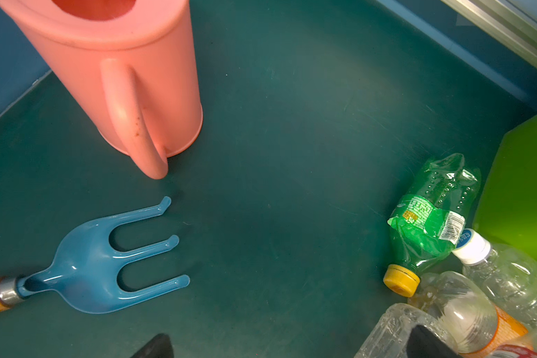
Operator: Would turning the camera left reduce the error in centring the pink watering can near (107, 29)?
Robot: yes
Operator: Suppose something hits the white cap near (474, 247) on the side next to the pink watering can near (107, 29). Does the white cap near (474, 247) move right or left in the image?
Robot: right
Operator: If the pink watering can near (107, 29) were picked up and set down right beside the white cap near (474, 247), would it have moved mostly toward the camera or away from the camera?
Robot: away from the camera
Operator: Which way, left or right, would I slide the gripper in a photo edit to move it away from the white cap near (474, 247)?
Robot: left
